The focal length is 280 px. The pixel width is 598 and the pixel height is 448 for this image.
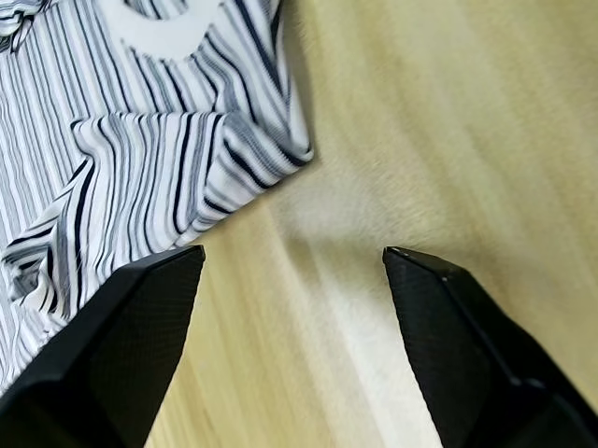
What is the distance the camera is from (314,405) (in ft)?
0.41

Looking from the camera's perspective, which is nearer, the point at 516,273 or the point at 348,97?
the point at 516,273

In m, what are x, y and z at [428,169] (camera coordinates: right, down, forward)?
(0.044, -0.024, 0.097)

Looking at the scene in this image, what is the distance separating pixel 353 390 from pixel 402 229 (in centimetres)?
6.8

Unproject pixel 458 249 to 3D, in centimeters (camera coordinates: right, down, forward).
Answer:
(5.2, 0.3, 9.3)

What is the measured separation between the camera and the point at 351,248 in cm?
11.1

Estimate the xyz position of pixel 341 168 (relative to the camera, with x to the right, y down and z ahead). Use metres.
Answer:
(0.016, -0.027, 0.109)

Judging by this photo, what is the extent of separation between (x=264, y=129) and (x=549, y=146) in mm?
96

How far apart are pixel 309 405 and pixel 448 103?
13.1 centimetres

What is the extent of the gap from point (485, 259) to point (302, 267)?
67 millimetres

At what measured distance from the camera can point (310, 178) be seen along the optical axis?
116mm

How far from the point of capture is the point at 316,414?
0.12m

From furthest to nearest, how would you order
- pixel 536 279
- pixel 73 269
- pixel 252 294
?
pixel 73 269 > pixel 252 294 > pixel 536 279

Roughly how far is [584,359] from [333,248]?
0.274ft

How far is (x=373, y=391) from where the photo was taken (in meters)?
0.11

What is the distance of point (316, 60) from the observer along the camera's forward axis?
4.34 inches

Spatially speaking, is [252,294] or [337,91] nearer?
[337,91]

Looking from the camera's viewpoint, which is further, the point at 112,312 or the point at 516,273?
the point at 516,273

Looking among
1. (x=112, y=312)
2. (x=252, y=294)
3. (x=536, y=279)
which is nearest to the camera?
(x=112, y=312)

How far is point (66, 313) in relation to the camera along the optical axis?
0.635ft

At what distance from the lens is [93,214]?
0.573ft

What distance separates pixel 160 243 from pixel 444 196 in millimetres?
134

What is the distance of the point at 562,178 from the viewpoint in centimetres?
8.1
